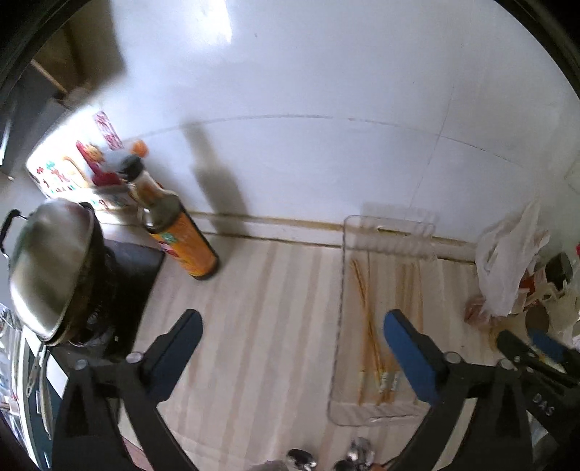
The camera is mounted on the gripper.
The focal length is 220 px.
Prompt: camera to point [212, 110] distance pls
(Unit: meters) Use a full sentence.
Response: Measured from the camera, point [212, 110] is 0.21 meters away.

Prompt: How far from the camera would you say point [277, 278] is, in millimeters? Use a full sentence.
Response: Point [277, 278] has a depth from the camera of 347 millimeters.

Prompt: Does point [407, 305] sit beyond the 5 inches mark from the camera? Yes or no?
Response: Yes.

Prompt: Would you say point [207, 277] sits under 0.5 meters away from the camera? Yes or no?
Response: Yes.

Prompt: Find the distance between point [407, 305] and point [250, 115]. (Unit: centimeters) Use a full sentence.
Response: Point [250, 115] lies at a distance from point [407, 305] of about 34 centimeters.

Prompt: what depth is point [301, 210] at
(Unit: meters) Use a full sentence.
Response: Looking through the camera, point [301, 210] is about 0.34 meters away.

